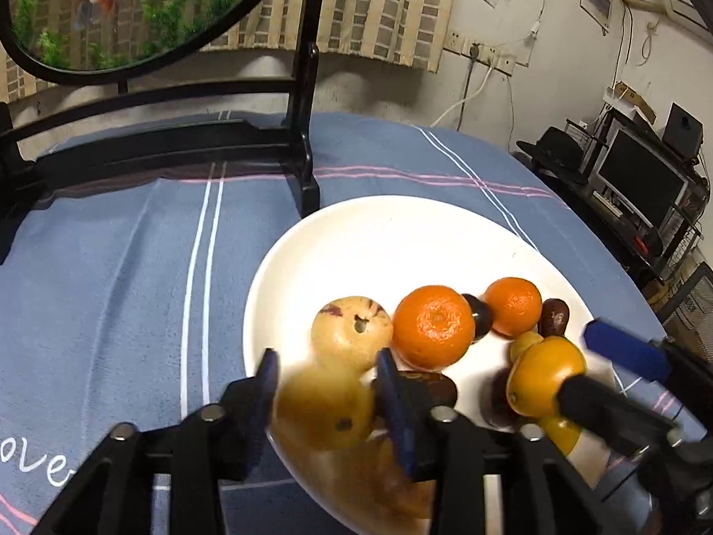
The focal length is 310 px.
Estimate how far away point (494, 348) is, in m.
0.181
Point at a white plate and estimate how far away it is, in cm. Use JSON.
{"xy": [376, 241], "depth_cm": 22.7}
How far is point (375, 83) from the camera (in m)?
0.814
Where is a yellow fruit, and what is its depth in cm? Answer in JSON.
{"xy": [323, 410], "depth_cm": 11.0}
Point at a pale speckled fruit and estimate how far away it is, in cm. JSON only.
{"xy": [351, 333], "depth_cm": 14.3}
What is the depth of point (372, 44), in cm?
59.8
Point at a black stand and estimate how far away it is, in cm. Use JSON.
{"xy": [151, 156], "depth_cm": 24.5}
